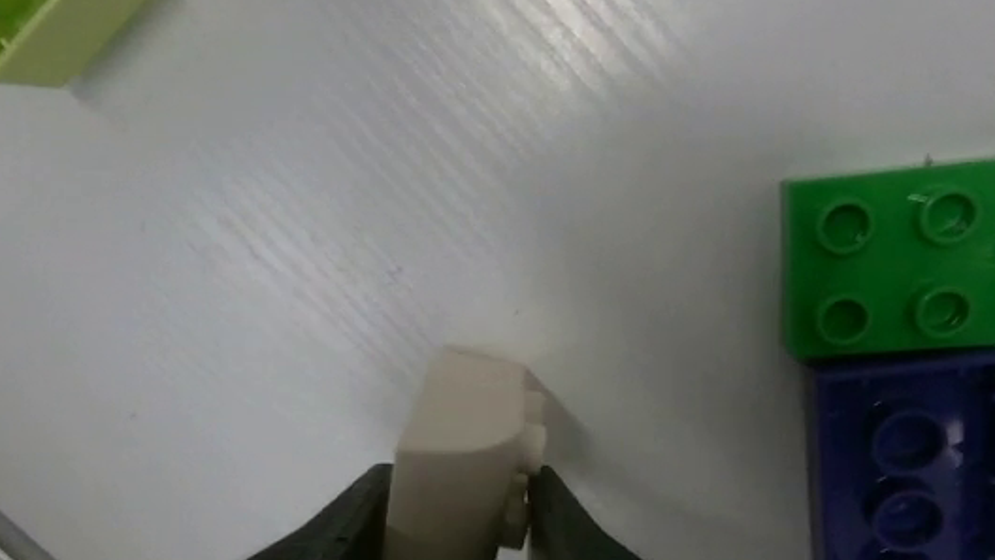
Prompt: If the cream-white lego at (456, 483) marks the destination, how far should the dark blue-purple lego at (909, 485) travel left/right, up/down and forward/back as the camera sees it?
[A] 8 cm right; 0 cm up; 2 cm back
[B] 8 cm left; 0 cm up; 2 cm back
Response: [B] 8 cm left; 0 cm up; 2 cm back

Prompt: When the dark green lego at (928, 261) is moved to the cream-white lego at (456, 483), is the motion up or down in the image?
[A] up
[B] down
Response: [B] down

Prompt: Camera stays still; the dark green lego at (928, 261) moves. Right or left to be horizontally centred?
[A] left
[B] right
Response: [A] left

